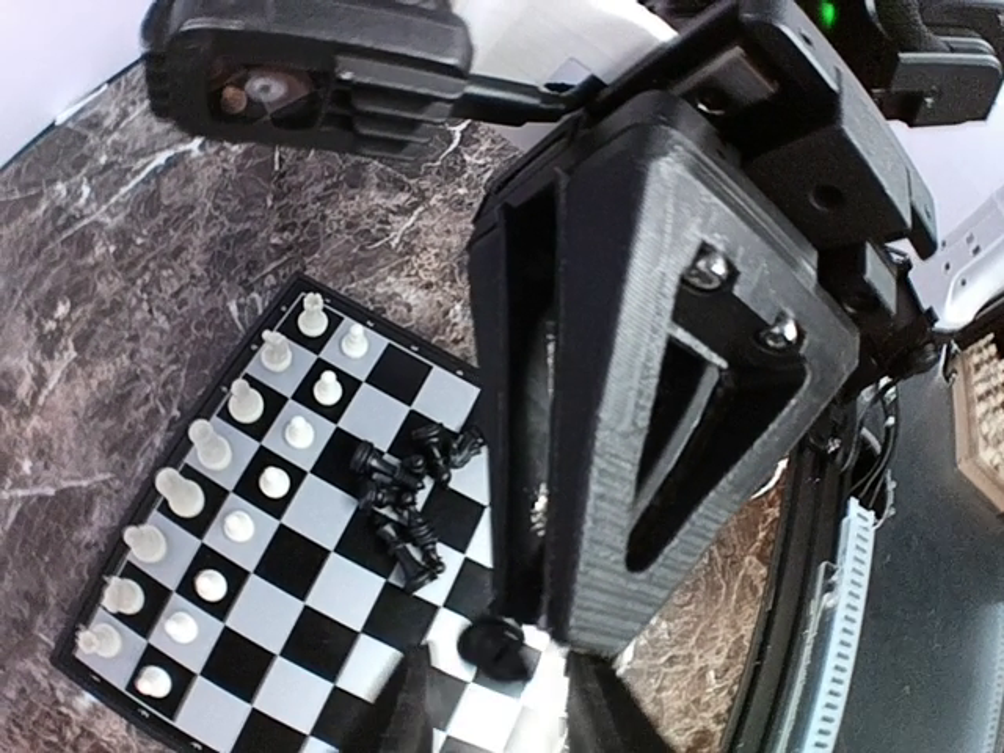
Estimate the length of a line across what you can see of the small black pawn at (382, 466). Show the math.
Physical size ≈ 3.9 cm
Endpoints: (355, 453), (421, 486)
Apparent size = √((421 − 355)² + (486 − 453)²) = 74 px
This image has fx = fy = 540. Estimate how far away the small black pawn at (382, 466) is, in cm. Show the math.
Distance = focal length × physical size / apparent size = 540 × 3.9 / 74 = 28.5 cm
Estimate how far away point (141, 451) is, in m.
0.27
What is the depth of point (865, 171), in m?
0.07
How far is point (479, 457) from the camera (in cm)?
31.1
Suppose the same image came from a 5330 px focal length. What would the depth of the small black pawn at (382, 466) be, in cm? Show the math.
Distance = focal length × physical size / apparent size = 5330 × 3.9 / 74 = 280.9 cm
